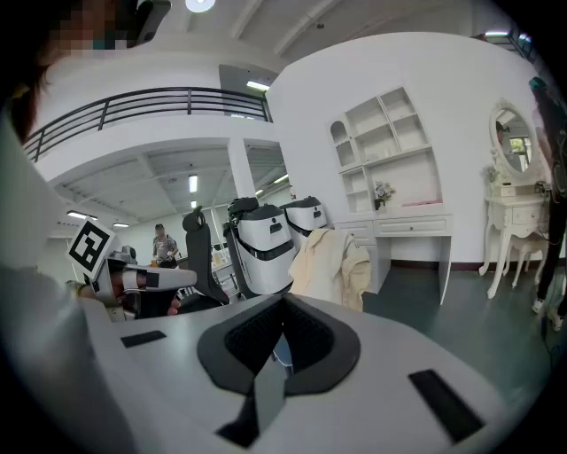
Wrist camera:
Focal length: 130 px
Q1. camera to the spot at pixel x=271, y=109 distance pls
Use a full sentence.
A1. In camera coordinates, the spot at pixel x=271, y=109 has a depth of 7.2 ft.

Q2. Locate a white desk with one point.
A2. x=403, y=233

